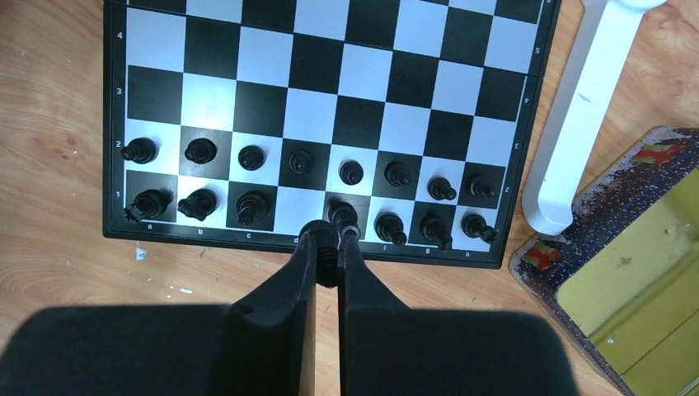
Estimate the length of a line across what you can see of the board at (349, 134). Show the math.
True size ≈ 28.1 cm
Opposite edges: (104, 134), (530, 134)
Apparent size = 530 − 104 = 426 px
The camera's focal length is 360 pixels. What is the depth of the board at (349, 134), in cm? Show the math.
Distance = focal length × true size ÷ apparent size = 360 × 28.1 ÷ 426 = 23.7 cm
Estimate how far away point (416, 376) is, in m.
0.030
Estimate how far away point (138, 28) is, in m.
0.206
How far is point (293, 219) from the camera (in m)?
0.241
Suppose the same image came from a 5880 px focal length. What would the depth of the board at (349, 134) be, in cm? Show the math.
Distance = focal length × true size ÷ apparent size = 5880 × 28.1 ÷ 426 = 387.9 cm
